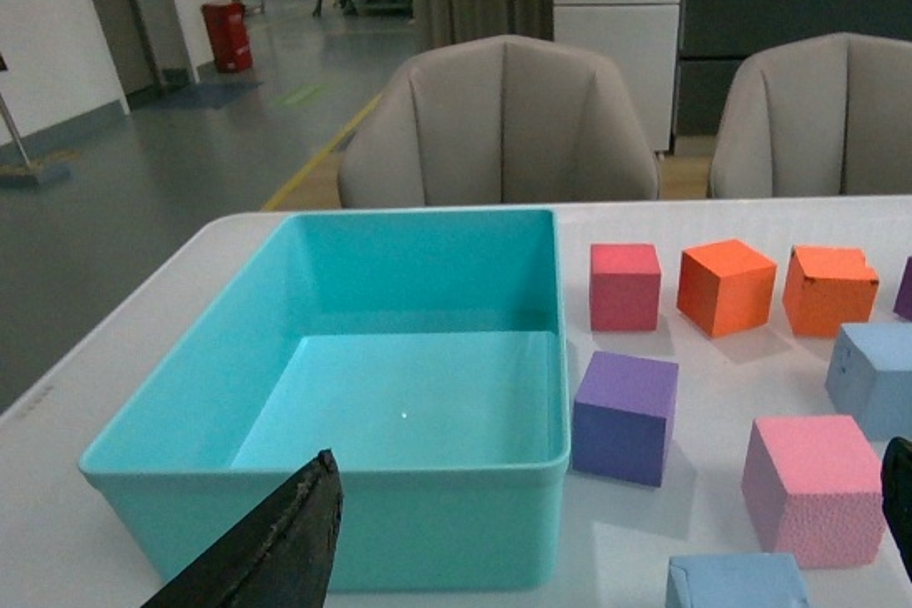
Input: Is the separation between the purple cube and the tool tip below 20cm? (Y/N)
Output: N
